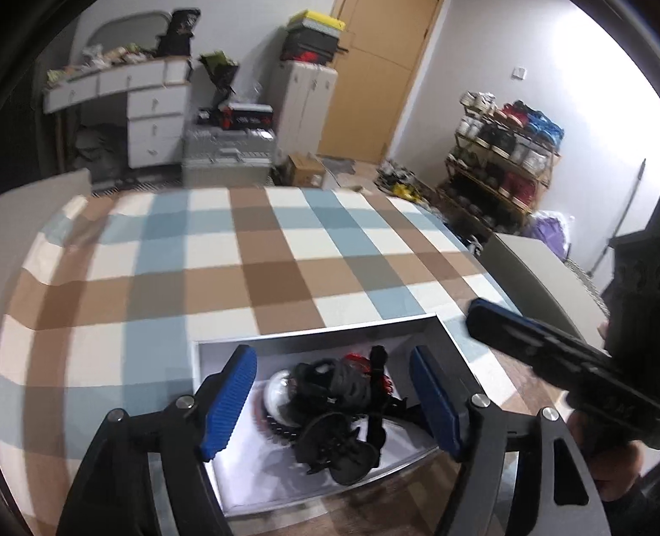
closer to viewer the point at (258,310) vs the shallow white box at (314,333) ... shallow white box at (314,333)
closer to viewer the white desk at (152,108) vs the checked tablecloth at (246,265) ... checked tablecloth
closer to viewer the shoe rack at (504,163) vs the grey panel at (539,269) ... grey panel
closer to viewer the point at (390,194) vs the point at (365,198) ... point at (365,198)
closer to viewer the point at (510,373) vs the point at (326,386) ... point at (326,386)
